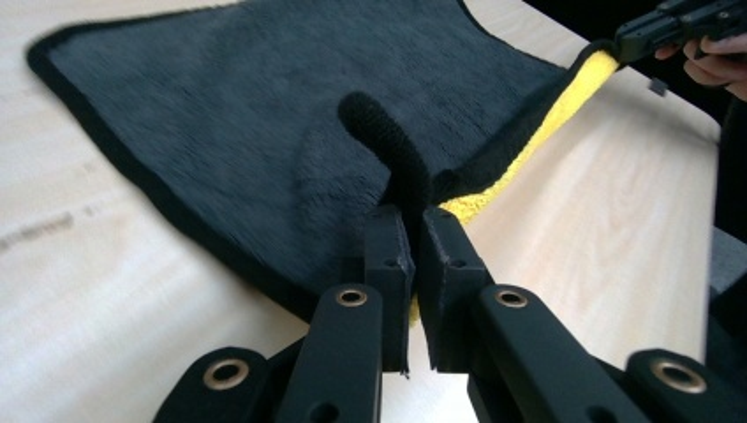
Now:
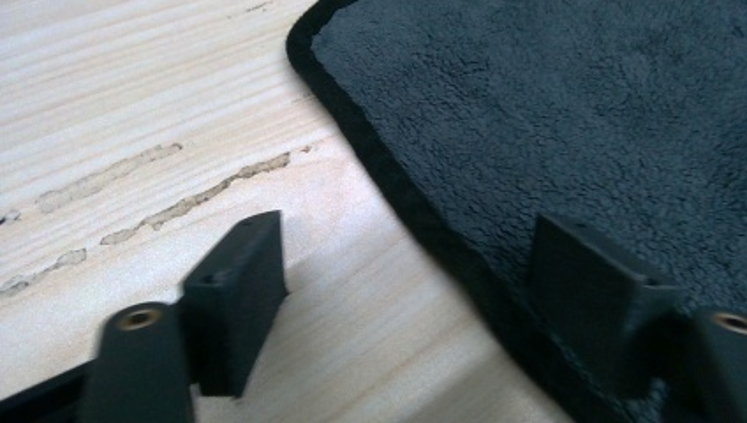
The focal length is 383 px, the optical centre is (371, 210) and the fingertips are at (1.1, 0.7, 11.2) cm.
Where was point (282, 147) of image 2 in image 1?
[64, 210]
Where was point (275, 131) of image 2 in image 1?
[56, 197]
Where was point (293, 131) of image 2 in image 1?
[73, 194]
